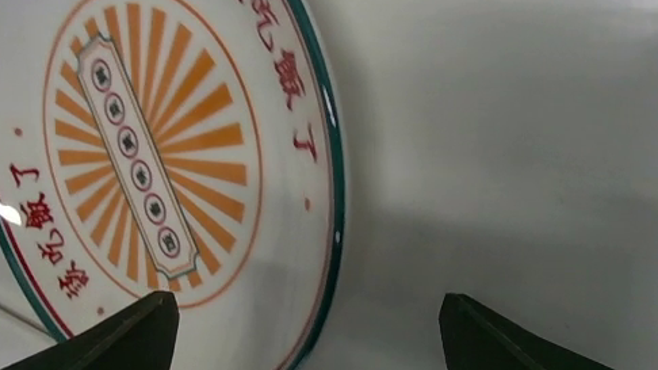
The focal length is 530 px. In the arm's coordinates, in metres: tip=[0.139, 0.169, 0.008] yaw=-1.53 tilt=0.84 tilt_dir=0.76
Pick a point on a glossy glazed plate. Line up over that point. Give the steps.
Glossy glazed plate: at (149, 92)
Spot straight below the gripper: (349, 280)
Gap right in the picture ~ -0.086 m
Gap up in the picture ~ 0.057 m
Picture right, in the arm's axes = (cos(yaw), sin(yaw)) = (cos(-1.53), sin(-1.53)) = (0.041, -0.999)
Picture up, in the arm's axes = (-sin(yaw), cos(yaw)) = (0.999, 0.041)
Move = gap right * picture right + gap up * picture up = -0.086 * (0.041, -0.999) + 0.057 * (0.999, 0.041) = (0.053, 0.088) m
Target = tip + move = (0.139, 0.169) + (0.053, 0.088) = (0.192, 0.257) m
Distance to move = sqrt(0.053**2 + 0.088**2) = 0.103 m
Lined up before moving (within 0.02 m)? 0.103 >= 0.02, so no
